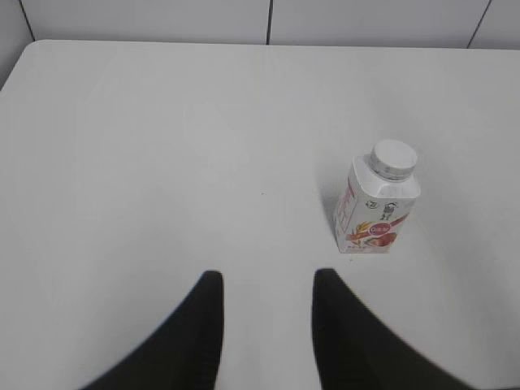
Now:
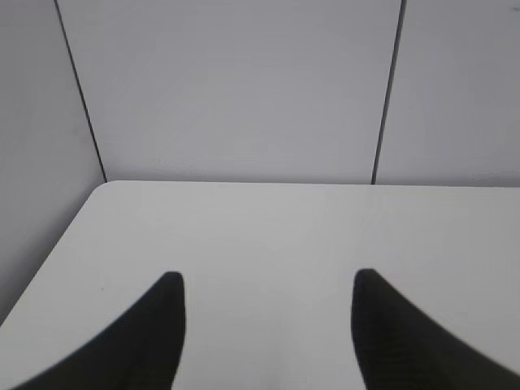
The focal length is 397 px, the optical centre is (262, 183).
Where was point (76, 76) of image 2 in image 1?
out of view
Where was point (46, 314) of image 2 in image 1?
[140, 115]
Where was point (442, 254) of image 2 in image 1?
[425, 118]
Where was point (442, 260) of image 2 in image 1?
[424, 121]
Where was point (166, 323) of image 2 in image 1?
on the gripper
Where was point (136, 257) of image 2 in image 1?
[199, 91]
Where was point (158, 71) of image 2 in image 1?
out of view
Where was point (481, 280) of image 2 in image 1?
[448, 137]
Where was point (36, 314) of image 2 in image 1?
[133, 114]
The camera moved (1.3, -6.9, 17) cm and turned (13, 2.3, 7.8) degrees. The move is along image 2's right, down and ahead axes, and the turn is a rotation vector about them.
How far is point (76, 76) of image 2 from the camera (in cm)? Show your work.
Same point in image 1: out of view, so can't triangulate
Estimated depth ≈ 54.2 cm
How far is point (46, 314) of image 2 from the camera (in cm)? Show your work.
Same point in image 1: (140, 115)
Lens distortion: small
With the camera's turn undone = (140, 115) rotated by (-13, -2.3, -7.8) degrees = (121, 224)
Parallax in y = 224 − 314 = -90 px
Pixels from centre = 224 − 183 = 41 px
Depth = (focal length × move down − pixels from centre × move ahead) / parallax = (397 × (-6.9) − 41 × 17) / (-90) = (-2739.3 − 697) / (-90) = -3436.3 / (-90) = 38.2 cm
